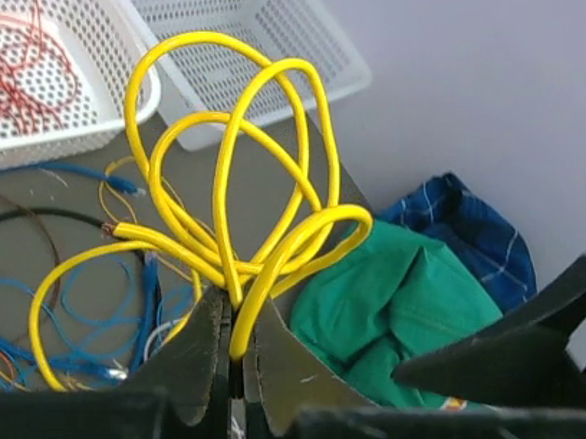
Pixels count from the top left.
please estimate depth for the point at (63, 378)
48.6 centimetres from the camera.
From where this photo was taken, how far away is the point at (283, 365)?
Roughly 8.9 centimetres.
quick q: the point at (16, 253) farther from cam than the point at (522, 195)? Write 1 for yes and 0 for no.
0
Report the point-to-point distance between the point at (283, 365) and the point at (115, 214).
About 54.8 centimetres apart.
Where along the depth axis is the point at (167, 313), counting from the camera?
It's about 57.9 centimetres away.
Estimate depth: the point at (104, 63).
That's 65.4 centimetres.
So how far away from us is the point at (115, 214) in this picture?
Close to 60.0 centimetres.
